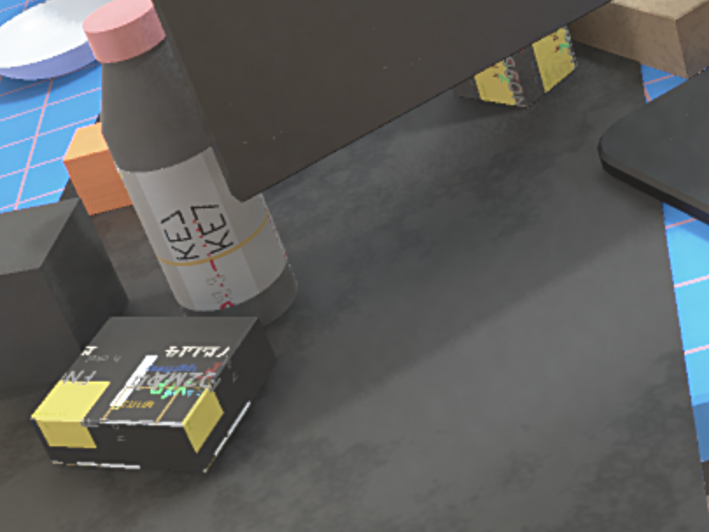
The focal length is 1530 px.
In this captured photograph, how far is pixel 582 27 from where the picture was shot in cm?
74.2

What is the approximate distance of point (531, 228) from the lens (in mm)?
626

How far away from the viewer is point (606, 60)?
2.384 ft

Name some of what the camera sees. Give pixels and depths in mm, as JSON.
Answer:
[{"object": "bottle", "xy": [182, 175], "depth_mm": 586}, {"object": "bowl", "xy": [48, 35], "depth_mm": 987}, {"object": "box", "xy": [156, 392], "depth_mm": 565}]

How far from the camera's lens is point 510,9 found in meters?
0.51

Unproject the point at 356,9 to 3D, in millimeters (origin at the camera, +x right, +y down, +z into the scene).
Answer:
(0, -80, 482)

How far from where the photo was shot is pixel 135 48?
1.866ft

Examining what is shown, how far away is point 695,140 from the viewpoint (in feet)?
2.04

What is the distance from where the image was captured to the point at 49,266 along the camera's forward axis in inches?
24.23

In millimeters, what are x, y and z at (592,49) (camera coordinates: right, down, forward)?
(114, -103, 740)

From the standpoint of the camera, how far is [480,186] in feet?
2.19
